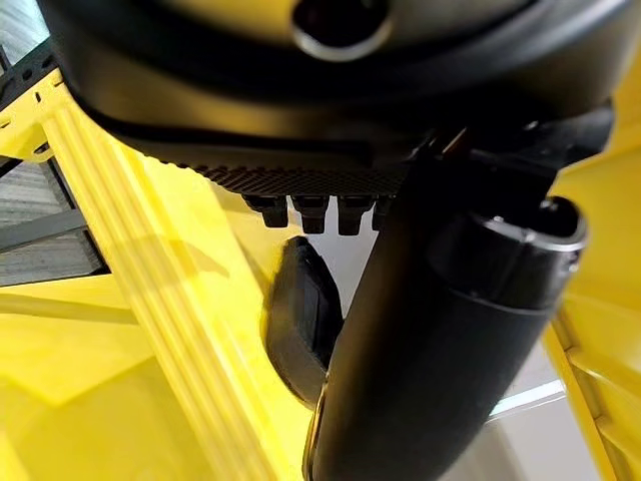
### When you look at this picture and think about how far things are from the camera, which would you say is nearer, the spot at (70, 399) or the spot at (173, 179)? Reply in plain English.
The spot at (173, 179) is in front.

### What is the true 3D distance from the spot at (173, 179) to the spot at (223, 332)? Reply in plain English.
That's roughly 11.8 centimeters.

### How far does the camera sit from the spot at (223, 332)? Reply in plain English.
About 19.9 centimeters from the camera.

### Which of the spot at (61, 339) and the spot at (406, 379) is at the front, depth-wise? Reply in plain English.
The spot at (406, 379) is closer.

